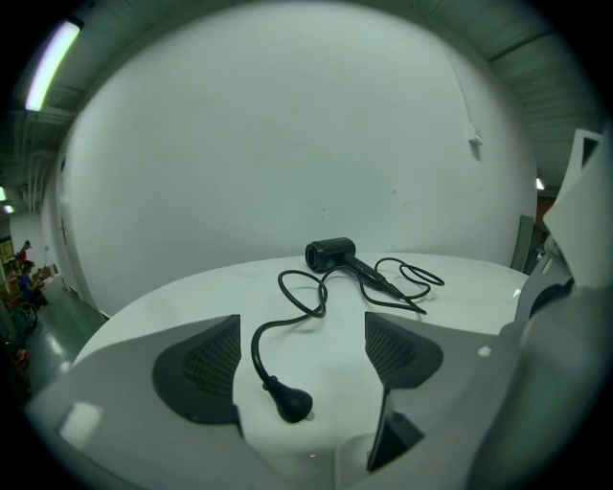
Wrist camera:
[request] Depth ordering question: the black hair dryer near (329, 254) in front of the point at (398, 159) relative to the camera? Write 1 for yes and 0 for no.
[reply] 1
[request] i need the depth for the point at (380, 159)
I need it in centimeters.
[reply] 40.9 cm.
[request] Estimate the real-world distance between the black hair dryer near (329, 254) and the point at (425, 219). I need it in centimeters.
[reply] 44.6 cm.
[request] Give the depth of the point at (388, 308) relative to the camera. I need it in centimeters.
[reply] 21.0 cm.
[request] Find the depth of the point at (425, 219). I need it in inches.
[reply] 18.2 in.
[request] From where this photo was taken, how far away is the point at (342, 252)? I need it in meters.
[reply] 0.340 m.
